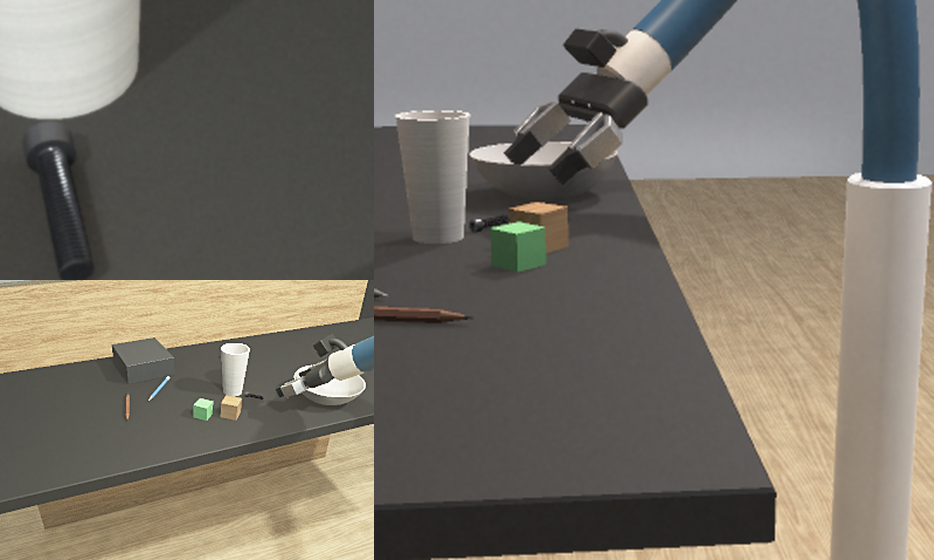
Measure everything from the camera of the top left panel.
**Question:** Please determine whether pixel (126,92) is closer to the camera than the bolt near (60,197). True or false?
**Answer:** false

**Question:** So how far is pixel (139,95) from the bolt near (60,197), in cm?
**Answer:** approximately 5.0 cm

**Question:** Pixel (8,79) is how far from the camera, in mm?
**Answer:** approximately 212 mm

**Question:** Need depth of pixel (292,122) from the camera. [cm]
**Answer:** approximately 21.8 cm

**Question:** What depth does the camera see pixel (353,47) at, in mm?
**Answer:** approximately 241 mm

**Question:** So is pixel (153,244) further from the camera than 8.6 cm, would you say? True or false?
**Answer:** true

